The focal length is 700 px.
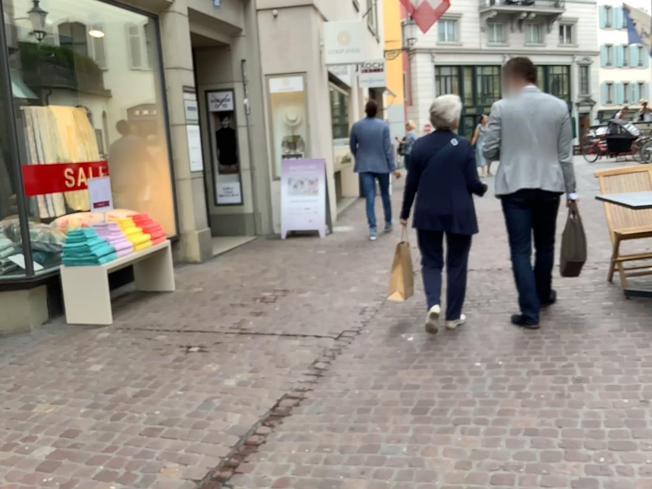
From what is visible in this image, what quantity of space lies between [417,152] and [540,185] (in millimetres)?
846

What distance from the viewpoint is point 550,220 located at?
4.80 metres

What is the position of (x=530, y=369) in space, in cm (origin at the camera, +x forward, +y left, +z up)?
(389, -114, -70)

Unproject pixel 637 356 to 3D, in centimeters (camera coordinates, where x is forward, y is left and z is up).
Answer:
(391, -174, -63)

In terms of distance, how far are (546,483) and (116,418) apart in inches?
89.2

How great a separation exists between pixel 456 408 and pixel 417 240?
157 cm

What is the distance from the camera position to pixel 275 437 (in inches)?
135

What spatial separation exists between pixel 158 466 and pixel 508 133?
2.99 metres

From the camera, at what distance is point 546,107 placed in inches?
181

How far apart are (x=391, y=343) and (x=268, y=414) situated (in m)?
1.21

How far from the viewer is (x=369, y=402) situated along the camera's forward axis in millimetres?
3718

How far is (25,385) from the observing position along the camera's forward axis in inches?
170

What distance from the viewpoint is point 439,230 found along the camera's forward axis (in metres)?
4.71

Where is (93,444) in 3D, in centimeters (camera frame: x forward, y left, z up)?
(350, 117, -100)

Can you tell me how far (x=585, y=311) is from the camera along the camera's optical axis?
16.1ft

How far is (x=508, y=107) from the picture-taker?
4623mm

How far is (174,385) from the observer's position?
13.8 feet
